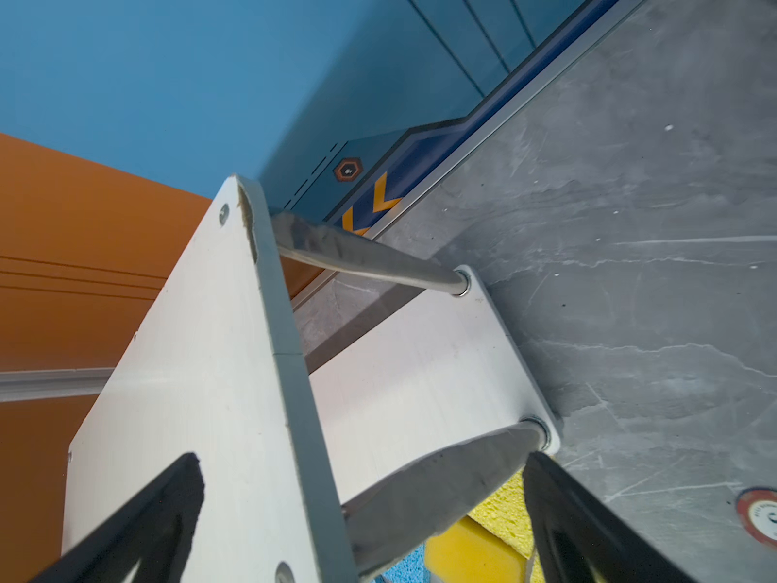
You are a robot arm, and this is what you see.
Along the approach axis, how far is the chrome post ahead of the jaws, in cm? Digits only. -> 5.1
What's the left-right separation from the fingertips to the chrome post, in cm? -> right by 4.2
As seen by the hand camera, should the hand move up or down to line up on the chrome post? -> down
